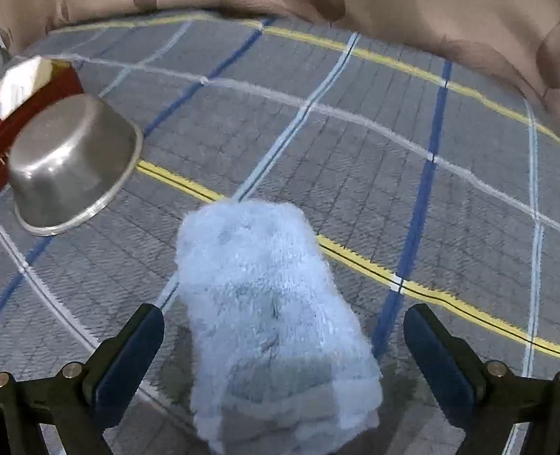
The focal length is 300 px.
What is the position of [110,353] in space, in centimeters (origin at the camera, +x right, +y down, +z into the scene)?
(-5.0, 3.8, 7.2)

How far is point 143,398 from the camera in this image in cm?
11.1

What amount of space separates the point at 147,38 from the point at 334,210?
1.128 feet

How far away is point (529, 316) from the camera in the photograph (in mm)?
132

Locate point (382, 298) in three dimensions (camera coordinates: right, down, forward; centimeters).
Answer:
(5.3, 3.7, 14.4)

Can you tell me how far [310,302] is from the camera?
0.357 feet

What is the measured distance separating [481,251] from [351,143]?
0.384 feet

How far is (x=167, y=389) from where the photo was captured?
114 mm

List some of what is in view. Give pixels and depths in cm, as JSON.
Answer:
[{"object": "upturned steel bowl", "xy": [69, 164], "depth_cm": 15.0}, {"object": "rolled light-blue towel", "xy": [273, 317], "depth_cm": 10.4}, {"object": "plaid blanket", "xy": [454, 164], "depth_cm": 19.5}]

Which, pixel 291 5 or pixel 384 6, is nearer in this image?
pixel 384 6

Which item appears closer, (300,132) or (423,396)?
(423,396)

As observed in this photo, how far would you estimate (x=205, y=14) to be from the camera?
312mm

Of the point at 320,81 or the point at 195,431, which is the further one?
the point at 320,81

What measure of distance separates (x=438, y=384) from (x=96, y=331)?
156 mm

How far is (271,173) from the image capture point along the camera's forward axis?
0.613 ft

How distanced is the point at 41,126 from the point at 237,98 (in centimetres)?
16.3

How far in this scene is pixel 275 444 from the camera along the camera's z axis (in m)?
0.085

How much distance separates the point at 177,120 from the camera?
215 millimetres
